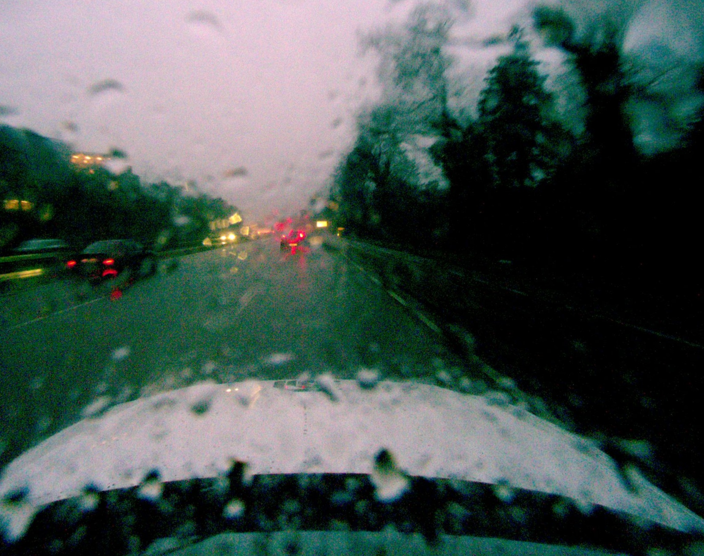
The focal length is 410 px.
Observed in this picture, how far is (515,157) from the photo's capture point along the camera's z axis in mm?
36786

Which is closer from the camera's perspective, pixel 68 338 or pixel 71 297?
pixel 68 338

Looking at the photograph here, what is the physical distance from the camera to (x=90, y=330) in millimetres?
6128

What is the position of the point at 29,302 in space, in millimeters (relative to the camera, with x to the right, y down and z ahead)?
(-7565, 600, 8919)

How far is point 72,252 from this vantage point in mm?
10974

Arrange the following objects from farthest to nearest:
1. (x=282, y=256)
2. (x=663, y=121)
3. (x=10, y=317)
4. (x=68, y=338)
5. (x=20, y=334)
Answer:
(x=282, y=256)
(x=663, y=121)
(x=10, y=317)
(x=20, y=334)
(x=68, y=338)

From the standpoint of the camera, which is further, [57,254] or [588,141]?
[588,141]

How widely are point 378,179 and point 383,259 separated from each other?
156 ft

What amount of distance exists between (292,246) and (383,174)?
41028 millimetres

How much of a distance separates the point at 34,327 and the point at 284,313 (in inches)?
169

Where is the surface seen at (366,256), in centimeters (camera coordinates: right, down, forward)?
(61, -105, 2008)

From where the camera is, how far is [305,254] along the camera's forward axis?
85.9 ft

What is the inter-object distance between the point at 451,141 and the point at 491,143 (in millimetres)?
3418

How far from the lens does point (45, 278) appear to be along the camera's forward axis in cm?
1074

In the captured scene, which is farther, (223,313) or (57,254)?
(57,254)

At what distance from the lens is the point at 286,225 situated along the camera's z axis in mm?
25741

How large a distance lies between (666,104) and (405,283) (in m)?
11.0

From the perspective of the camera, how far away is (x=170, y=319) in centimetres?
688

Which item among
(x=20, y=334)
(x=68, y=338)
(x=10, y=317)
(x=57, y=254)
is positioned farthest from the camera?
(x=57, y=254)

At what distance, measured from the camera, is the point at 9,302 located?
8.43 metres

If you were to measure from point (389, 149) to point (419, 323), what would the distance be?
3171cm

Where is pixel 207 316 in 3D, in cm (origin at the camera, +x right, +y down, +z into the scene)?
(-250, 64, 693)

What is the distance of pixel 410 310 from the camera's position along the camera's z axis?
319 inches
